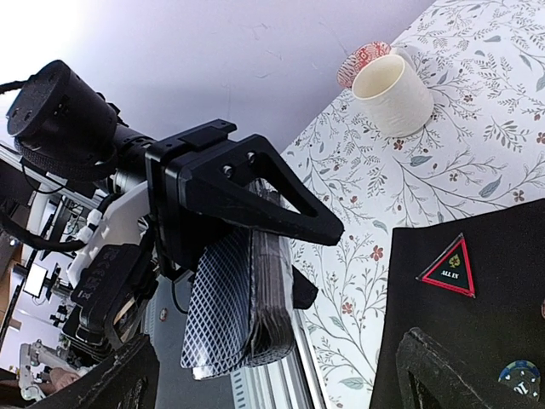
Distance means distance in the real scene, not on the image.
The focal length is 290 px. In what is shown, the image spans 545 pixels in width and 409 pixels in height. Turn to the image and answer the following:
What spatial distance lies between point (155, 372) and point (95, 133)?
14.2cm

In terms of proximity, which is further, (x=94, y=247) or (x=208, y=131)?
(x=208, y=131)

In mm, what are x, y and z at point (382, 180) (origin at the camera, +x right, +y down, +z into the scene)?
(152, -31, 386)

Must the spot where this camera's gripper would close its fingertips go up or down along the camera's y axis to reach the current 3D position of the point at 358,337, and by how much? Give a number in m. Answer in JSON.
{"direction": "down", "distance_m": 0.105}

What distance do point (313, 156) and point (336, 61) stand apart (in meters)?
0.242

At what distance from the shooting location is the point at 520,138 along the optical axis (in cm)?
24.4

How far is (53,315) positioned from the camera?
2.632 metres

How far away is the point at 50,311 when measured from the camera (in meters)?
2.610

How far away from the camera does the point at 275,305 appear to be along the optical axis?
4.11 inches

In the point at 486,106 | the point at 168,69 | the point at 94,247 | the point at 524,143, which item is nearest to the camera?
the point at 94,247

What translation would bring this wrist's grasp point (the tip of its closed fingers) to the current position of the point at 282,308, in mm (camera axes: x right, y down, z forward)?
(2, -12, 11)

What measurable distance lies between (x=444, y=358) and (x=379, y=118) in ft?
1.172

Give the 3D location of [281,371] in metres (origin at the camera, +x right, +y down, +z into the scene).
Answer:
(0.010, 0.233, 0.357)

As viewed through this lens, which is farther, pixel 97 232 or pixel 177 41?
pixel 177 41

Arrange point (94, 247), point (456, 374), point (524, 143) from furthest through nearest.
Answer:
point (524, 143), point (94, 247), point (456, 374)

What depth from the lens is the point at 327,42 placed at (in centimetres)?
55.5

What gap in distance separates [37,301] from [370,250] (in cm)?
382.0

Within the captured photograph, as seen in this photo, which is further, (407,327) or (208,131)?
(407,327)

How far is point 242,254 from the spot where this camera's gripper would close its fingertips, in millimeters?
68

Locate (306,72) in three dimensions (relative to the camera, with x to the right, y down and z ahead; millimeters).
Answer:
(70, -287, 594)

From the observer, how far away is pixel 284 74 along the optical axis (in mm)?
591

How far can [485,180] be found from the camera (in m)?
0.266

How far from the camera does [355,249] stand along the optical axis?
1.216 ft

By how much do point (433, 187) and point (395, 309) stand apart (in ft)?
0.501

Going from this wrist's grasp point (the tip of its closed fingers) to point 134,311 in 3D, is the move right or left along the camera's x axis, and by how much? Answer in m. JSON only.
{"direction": "left", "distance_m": 0.068}

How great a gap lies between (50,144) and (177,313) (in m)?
0.619

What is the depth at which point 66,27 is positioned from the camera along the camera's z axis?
0.418 meters
